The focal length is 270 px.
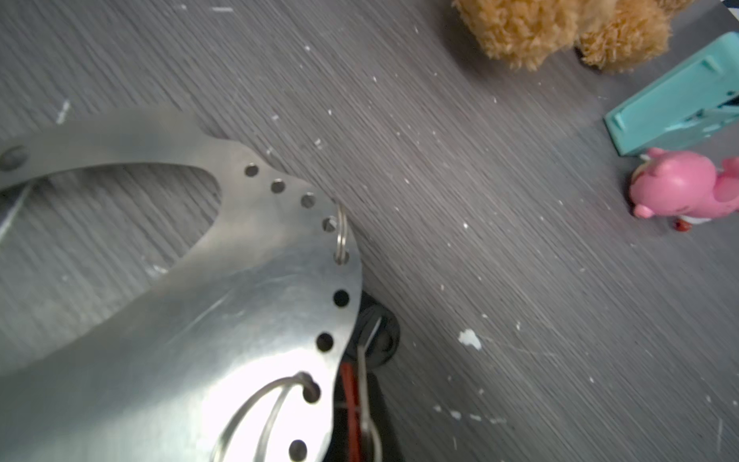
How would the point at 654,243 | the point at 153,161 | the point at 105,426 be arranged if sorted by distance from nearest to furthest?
the point at 105,426 < the point at 153,161 < the point at 654,243

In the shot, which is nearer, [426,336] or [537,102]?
[426,336]

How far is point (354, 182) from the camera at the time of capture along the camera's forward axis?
123mm

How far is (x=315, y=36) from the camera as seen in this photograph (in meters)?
0.140

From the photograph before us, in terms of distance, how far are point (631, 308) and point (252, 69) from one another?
230 mm

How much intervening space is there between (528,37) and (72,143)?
0.183 m

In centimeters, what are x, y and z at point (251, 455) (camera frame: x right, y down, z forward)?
(-3.4, 6.0, 7.4)

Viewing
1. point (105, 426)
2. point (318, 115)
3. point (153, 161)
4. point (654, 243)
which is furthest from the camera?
point (654, 243)

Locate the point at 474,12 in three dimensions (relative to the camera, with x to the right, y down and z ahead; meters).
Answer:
(0.047, -0.092, 0.124)

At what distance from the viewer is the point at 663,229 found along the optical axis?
182 mm

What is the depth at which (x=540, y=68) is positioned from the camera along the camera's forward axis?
0.191 meters

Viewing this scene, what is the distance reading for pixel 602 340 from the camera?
5.60 inches

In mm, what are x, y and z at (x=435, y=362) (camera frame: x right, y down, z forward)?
(27, 51, 112)

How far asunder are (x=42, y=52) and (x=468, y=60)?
0.204 m

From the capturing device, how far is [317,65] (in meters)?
0.135

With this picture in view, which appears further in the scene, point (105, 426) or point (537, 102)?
point (537, 102)

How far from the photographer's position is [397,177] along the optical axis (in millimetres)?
131

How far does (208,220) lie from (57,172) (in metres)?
0.049

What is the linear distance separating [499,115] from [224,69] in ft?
0.494

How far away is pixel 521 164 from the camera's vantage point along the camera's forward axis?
160 millimetres

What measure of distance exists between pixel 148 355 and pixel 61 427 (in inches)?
0.98

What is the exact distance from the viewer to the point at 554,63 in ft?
0.646

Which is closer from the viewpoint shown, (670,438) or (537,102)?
(670,438)
